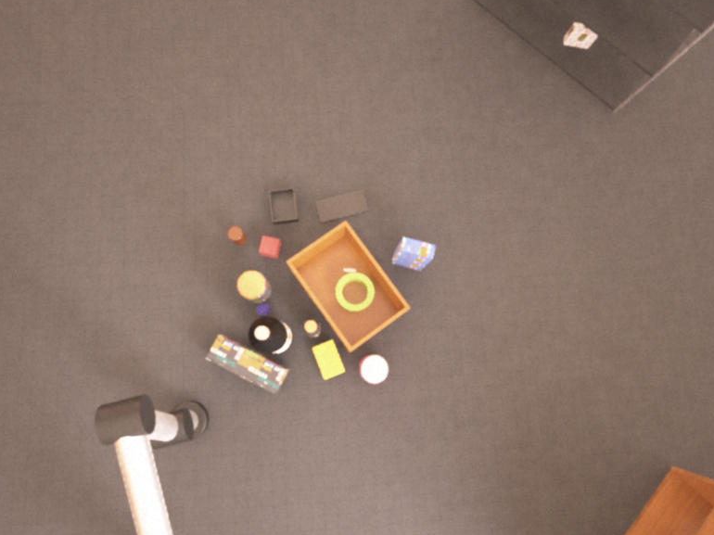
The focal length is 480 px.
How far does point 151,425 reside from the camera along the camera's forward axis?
0.965 metres

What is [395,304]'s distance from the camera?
141.8cm

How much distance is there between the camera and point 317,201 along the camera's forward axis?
4.798 feet

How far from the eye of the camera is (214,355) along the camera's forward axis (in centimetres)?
130.5

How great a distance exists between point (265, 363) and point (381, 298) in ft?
1.255

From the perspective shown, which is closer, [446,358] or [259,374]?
[259,374]

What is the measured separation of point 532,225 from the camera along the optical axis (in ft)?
4.882

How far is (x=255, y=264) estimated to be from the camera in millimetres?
1428

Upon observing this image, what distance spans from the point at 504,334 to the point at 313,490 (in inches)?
27.64

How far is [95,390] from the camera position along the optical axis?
134.4 cm

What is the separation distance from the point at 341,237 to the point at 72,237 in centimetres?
79.6

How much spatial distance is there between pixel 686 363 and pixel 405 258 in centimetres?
90.2

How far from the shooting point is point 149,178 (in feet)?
4.790

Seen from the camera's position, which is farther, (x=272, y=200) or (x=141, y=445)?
(x=272, y=200)

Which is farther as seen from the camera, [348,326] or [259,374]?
[348,326]

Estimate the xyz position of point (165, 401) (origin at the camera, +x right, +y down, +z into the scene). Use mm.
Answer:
(-537, 377, 1347)

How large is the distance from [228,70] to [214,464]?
1190mm

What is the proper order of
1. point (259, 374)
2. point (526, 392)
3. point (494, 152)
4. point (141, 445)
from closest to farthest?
point (141, 445) < point (259, 374) < point (526, 392) < point (494, 152)

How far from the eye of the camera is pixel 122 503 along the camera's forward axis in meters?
1.296

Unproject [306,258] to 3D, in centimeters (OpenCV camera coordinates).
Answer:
(-14.6, -2.7, 139.4)

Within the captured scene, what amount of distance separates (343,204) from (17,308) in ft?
3.244

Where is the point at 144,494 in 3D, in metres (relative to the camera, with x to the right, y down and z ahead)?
(-0.417, 0.445, 0.941)

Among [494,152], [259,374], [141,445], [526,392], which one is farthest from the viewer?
[494,152]
